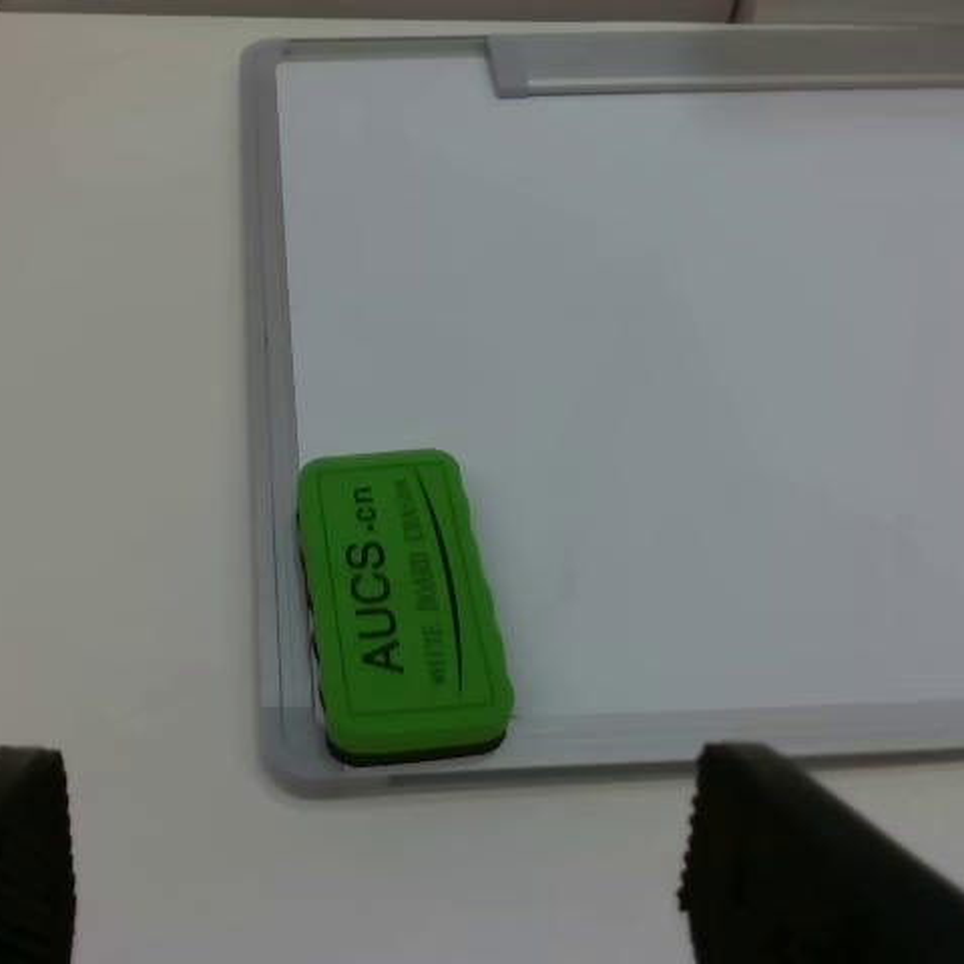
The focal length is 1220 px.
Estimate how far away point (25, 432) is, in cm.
45.6
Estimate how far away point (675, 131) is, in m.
0.573
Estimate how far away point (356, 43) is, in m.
0.613
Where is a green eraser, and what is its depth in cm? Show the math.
Location: (400, 603)
Edge pixels: (309, 618), (490, 594)
Apparent span = sqrt((490 - 309)**2 + (618 - 594)**2) = 183 px
Real span ~ 5.9 cm
Distance from the camera = focal length * real span / apparent span = 1220 * 5.9 / 183 = 39.3 cm
